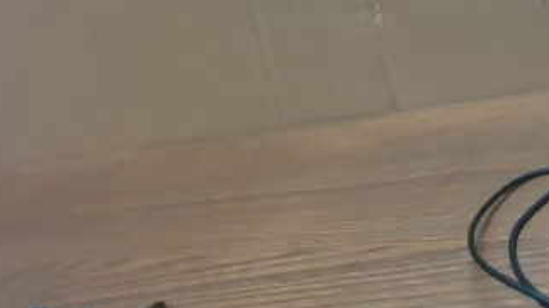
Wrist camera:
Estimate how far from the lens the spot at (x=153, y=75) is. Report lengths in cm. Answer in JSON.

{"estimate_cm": 75.0}

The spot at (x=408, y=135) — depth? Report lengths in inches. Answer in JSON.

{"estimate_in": 22.6}

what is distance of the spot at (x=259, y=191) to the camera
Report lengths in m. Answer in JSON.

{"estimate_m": 0.573}

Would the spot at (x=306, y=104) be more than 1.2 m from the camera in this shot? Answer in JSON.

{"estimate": false}

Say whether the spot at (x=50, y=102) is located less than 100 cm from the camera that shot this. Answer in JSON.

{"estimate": true}

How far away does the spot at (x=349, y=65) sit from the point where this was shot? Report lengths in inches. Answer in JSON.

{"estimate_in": 25.2}

